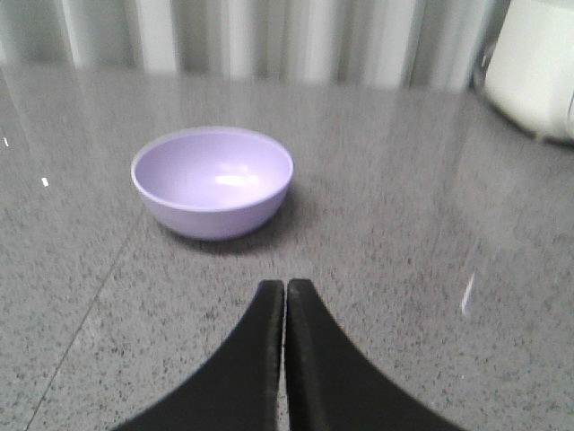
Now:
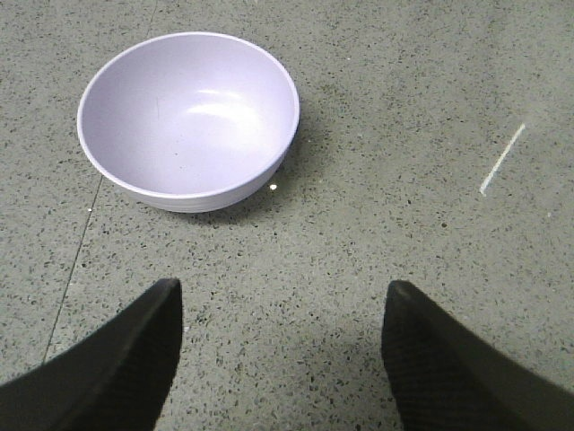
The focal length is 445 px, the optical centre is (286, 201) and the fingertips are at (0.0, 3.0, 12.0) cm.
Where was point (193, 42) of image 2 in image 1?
[219, 135]
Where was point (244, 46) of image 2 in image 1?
[255, 139]
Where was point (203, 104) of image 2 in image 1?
[221, 174]
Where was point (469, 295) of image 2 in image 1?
[433, 306]
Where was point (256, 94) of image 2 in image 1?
[260, 166]
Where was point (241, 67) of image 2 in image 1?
[252, 152]
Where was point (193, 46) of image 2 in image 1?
[218, 138]
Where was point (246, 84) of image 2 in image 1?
[254, 161]
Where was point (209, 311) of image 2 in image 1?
[216, 310]
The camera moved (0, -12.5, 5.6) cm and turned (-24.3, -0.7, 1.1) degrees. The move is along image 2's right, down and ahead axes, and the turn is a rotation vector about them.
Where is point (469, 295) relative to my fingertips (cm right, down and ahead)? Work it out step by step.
Same point in image 1: (433, 306)
Lens distortion: small
With the camera's turn undone = (433, 306) rotated by (24.3, 0.7, -1.1) degrees = (438, 111)
Parallax in y = 111 - 295 = -184 px
Pixels from centre = 111 - 201 = -90 px
Depth = (focal length * move down - pixels from centre * move ahead) / parallax = (445 * (-12.5) - (-90) * 5.6) / (-184) = (-5562.5 - (-504)) / (-184) = -5058.5 / (-184) = 27.5 cm
Right of the camera = (x - centre x) * depth / focal length = (469 - 286) * 27.5 / 445 = 11.3 cm
Down from the camera = (y - centre y) * depth / focal length = (295 - 201) * 27.5 / 445 = 5.8 cm
From the fingertips = (right, down, depth) - fingertips = (11.3, 5.8, 27.5) - (0.0, 3.0, 12.0) = (11.3, 2.8, 15.5) cm
Would the fingertips close on that exact spot? no
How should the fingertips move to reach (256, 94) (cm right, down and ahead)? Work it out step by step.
Same point in image 1: (260, 166)
Lens distortion: small
With the camera's turn undone = (260, 166) rotated by (24.3, 0.7, -1.1) degrees = (260, -43)
Parallax in y = -43 - 94 = -137 px
Pixels from centre = -43 - 201 = -244 px
Depth = (focal length * move down - pixels from centre * move ahead) / parallax = (445 * (-12.5) - (-244) * 5.6) / (-137) = (-5562.5 - (-1366.4)) / (-137) = -4196.1 / (-137) = 30.6 cm
Right of the camera = (x - centre x) * depth / focal length = (256 - 286) * 30.6 / 445 = -2.1 cm
Down from the camera = (y - centre y) * depth / focal length = (94 - 201) * 30.6 / 445 = -7.4 cm
From the fingertips = (right, down, depth) - fingertips = (-2.1, -7.4, 30.6) - (0.0, 3.0, 12.0) = (-2.1, -10.4, 18.6) cm
Would the fingertips close on that exact spot? no
